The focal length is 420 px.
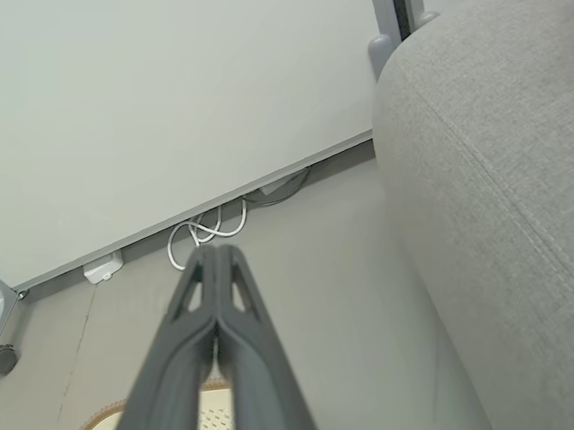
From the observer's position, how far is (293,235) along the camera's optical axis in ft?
2.659

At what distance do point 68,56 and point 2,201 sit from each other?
13.48 inches

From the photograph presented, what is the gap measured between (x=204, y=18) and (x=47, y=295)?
0.762 meters

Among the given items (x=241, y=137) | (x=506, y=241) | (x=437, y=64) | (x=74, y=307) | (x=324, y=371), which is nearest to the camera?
(x=506, y=241)

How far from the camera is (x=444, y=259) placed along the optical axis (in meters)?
0.343

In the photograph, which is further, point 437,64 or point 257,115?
point 257,115

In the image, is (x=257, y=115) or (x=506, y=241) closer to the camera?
(x=506, y=241)

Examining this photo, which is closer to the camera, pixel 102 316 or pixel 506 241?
pixel 506 241

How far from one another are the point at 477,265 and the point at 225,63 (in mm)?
546

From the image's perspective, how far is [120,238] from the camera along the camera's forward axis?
86.9cm

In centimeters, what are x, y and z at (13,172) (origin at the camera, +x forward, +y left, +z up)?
(72.7, 52.0, 8.3)

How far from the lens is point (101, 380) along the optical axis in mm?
711

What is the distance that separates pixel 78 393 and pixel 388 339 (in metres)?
0.556

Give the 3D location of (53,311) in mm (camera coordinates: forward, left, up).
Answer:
(904, 551, -229)

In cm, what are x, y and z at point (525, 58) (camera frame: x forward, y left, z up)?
(32.3, -16.6, 11.0)

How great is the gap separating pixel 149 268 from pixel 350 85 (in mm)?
552

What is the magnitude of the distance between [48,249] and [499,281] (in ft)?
2.883

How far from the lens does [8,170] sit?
2.371ft

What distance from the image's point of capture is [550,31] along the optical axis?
331mm

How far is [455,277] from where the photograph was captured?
324mm

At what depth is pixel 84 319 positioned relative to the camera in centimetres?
84.7

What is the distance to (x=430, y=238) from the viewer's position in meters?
0.366

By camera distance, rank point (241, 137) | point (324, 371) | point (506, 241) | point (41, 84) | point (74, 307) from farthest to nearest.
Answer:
point (74, 307) > point (241, 137) > point (41, 84) > point (324, 371) > point (506, 241)
